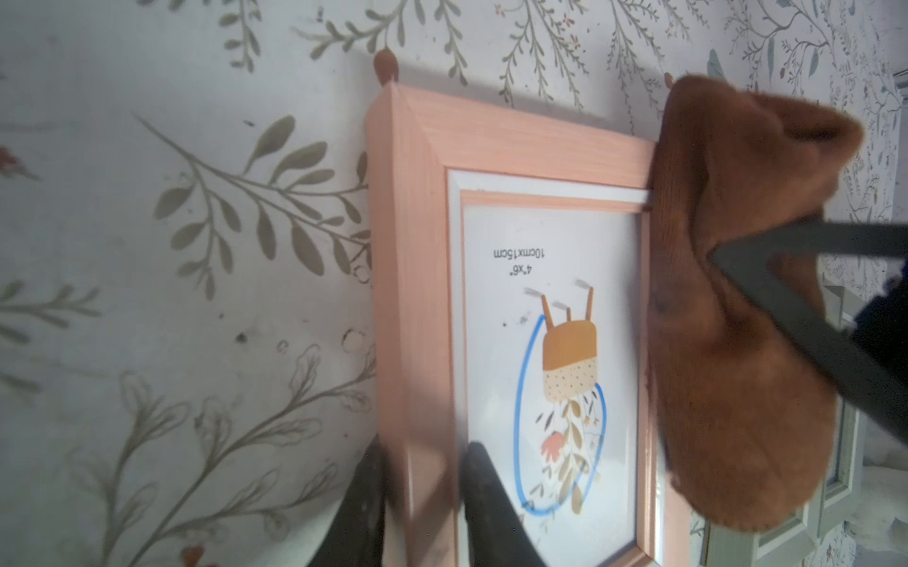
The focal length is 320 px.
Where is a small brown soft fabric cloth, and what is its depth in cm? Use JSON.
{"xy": [752, 154], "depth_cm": 9.8}
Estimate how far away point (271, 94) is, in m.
0.078
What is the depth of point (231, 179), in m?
0.075
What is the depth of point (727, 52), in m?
0.190
